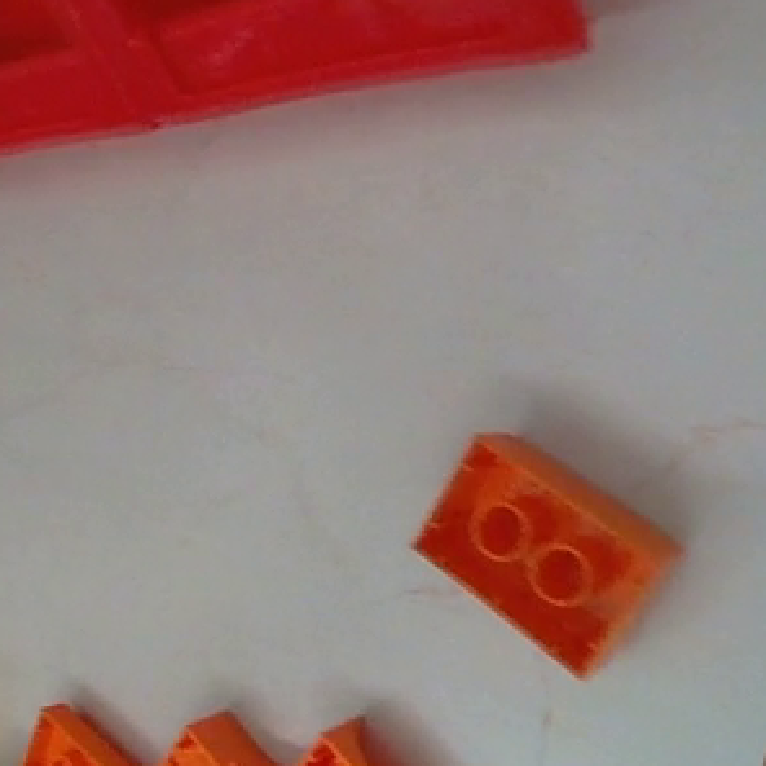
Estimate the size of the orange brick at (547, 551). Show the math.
Actual span ≈ 4.9 cm
Edges: (448, 482), (639, 616)
Span in pixels = √((639 - 448)² + (616 - 482)²) = 233 px
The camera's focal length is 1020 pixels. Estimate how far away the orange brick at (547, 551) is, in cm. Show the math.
Depth = focal length · actual span / span in pixels = 1020 · 4.9 / 233 = 21.5 cm
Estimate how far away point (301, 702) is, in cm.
28.1
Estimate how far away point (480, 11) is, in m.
0.22
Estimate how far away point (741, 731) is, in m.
0.21
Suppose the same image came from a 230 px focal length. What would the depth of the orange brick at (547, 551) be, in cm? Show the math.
Depth = focal length · actual span / span in pixels = 230 · 4.9 / 233 = 4.8 cm
